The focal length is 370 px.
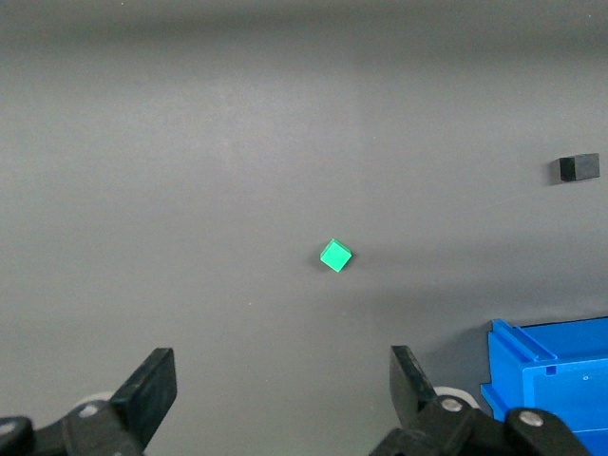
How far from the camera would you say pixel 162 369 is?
0.453 feet

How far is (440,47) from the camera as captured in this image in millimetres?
548

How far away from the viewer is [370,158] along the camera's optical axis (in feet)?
1.91

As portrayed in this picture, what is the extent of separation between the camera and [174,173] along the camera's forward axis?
59.8 cm

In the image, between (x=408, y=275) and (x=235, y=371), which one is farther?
(x=235, y=371)

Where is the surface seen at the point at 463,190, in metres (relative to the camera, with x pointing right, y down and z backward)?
(0.249, -0.066, -0.584)

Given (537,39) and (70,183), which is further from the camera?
(70,183)

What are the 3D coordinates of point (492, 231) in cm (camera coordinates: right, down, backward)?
(30.1, -0.1, -59.3)

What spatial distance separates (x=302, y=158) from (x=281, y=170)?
0.04 meters

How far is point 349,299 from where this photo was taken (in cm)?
62.4

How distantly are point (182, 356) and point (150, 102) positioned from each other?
436 mm

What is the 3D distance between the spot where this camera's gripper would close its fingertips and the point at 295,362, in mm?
512

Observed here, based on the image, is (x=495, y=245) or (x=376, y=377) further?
(x=376, y=377)

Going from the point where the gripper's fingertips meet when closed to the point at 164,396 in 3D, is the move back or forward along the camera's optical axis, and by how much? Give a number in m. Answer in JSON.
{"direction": "back", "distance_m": 0.023}

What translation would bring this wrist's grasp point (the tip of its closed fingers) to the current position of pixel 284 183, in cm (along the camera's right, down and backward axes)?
(-2.6, -14.0, -43.0)

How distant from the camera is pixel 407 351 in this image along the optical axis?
143 millimetres

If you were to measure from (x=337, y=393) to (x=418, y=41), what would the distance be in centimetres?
59.5

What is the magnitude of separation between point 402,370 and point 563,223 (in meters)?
0.60

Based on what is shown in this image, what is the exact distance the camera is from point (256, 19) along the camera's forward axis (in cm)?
55.2

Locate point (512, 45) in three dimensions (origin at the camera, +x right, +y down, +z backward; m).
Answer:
(0.306, -0.279, -0.544)

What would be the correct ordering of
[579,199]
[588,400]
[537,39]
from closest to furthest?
[537,39] → [579,199] → [588,400]

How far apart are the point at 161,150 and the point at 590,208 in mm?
693

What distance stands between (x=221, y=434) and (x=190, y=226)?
1.289ft

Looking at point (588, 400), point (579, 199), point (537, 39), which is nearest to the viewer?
point (537, 39)

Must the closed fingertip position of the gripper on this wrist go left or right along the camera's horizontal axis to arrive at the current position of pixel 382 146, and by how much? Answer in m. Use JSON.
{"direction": "right", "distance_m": 0.129}

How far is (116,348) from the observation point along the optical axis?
25.88 inches

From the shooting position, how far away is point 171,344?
25.66 inches
